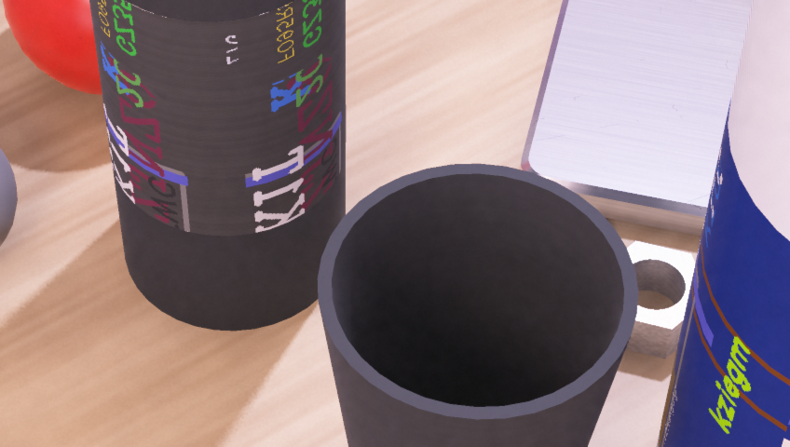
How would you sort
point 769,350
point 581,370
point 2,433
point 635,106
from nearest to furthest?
point 769,350
point 581,370
point 2,433
point 635,106

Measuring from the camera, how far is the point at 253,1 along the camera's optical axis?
17.59 inches

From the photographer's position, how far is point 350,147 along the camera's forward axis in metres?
0.579

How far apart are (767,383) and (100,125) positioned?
249mm

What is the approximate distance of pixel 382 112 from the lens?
588 millimetres

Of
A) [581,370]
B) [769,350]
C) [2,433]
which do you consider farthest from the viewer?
[2,433]

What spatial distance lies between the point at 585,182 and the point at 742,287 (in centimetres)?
17.0

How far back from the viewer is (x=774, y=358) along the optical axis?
15.43 inches

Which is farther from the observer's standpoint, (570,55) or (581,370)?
(570,55)

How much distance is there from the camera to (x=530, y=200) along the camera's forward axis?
1.497ft

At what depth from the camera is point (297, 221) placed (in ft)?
1.683

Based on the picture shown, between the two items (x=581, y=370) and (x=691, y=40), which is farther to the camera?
(x=691, y=40)

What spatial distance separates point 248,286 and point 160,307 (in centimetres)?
3.0

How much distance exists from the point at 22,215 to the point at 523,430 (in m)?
0.196

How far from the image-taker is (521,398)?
19.67 inches

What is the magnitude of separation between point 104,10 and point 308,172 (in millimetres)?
69

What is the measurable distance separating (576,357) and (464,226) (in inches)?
1.57

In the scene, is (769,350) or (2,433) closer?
(769,350)

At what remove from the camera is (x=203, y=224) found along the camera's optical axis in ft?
1.655

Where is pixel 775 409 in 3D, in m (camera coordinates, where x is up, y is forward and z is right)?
(-0.036, 0.402, 0.074)

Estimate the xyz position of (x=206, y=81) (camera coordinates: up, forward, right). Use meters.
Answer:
(0.032, 0.464, -0.043)

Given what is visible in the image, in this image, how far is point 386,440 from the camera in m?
0.436

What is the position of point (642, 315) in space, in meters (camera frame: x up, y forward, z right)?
(-0.024, 0.527, 0.064)
